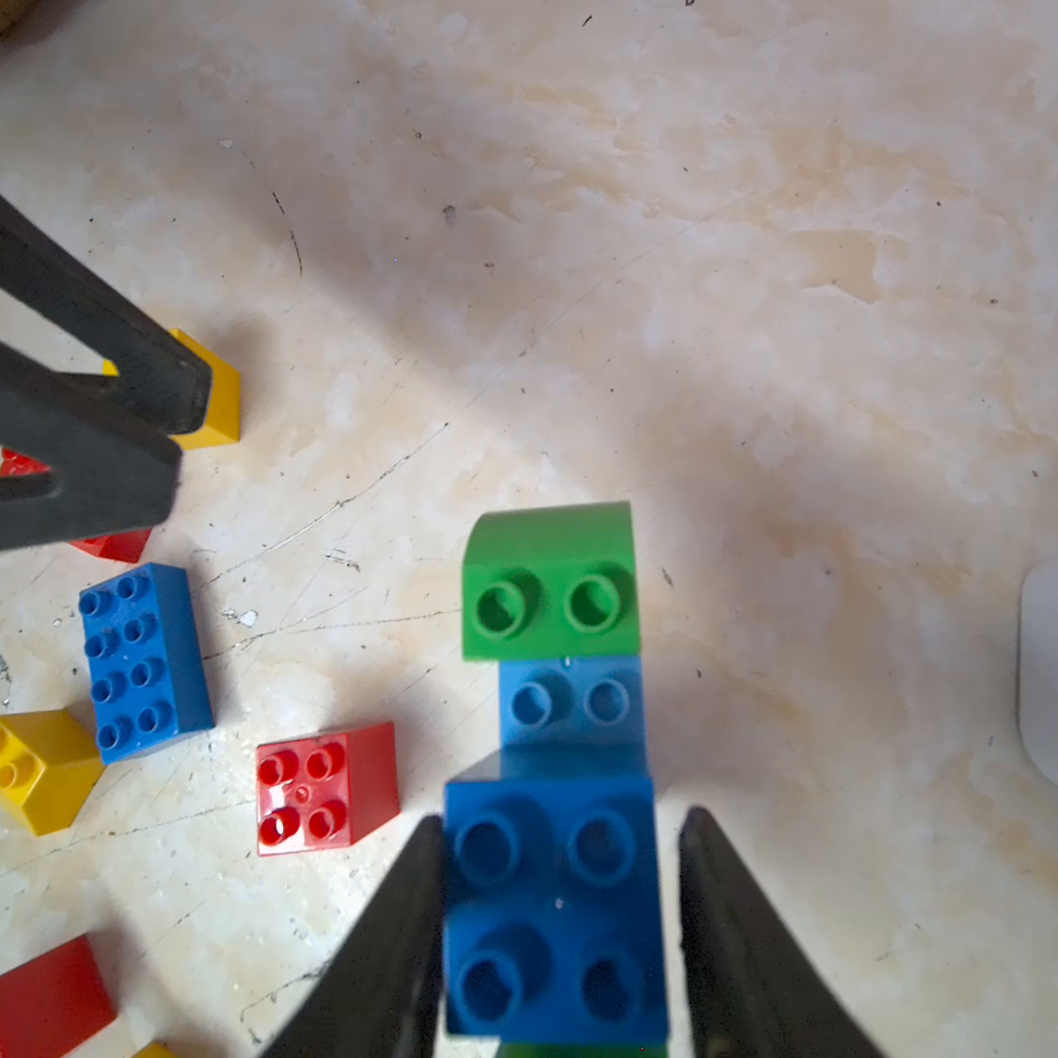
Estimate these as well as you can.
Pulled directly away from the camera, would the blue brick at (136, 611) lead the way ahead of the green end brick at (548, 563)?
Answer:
yes
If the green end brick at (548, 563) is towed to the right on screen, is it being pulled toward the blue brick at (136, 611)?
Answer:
no
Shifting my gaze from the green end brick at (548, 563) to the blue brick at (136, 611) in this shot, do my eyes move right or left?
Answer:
left
